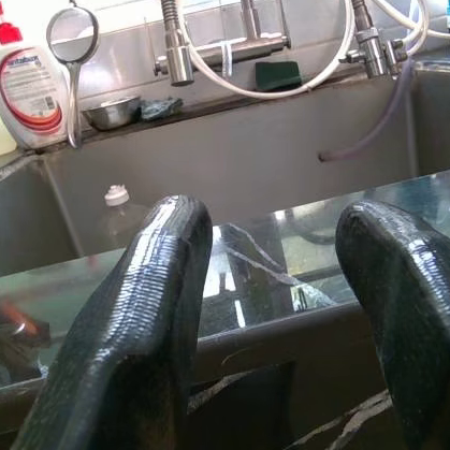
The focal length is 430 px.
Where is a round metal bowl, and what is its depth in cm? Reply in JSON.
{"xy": [110, 116], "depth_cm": 57.1}
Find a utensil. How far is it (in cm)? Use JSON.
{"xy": [71, 52], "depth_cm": 58.3}
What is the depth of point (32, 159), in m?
0.551
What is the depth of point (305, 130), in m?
0.597
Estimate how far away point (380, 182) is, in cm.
62.7
